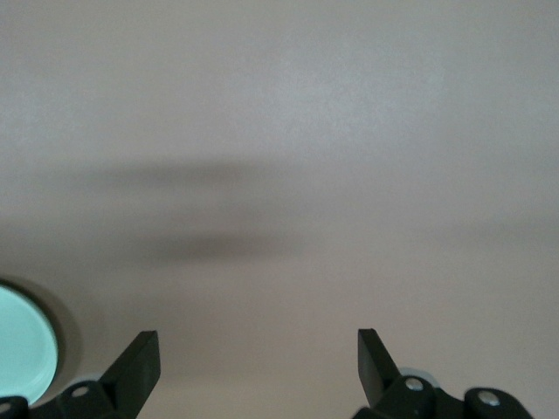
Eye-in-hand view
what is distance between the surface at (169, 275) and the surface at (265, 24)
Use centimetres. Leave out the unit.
32.8
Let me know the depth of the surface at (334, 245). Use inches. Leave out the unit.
17.2
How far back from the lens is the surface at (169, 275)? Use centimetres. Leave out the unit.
44.4
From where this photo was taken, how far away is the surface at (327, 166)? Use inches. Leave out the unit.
16.3
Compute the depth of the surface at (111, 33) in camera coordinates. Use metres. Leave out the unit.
0.375
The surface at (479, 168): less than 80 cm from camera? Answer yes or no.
Yes
